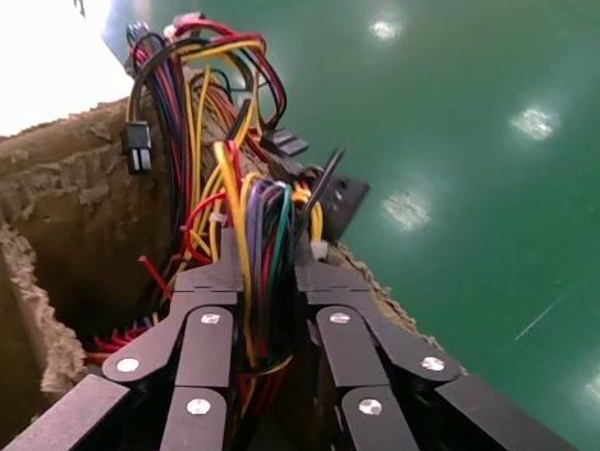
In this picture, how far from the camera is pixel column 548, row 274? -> 1415 mm
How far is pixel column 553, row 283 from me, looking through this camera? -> 1397 mm
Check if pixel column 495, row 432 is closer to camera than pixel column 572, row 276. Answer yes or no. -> yes
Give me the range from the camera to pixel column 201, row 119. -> 225 mm
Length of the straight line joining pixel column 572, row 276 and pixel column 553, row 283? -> 63 mm
